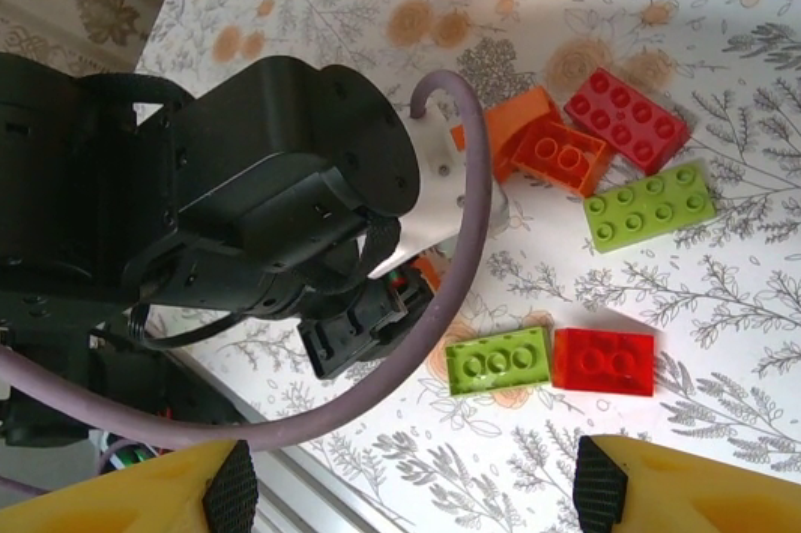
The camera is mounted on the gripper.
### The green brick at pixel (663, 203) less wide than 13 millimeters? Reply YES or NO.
NO

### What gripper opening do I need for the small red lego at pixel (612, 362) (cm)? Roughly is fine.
About 3 centimeters.

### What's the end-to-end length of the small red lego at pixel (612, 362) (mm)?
Looks like 51 millimeters.

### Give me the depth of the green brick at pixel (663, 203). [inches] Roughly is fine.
It's about 12 inches away.

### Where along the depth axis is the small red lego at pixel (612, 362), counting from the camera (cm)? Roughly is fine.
Looks like 30 centimeters.

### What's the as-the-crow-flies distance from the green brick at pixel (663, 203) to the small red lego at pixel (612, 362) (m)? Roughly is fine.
I'd say 0.09 meters.

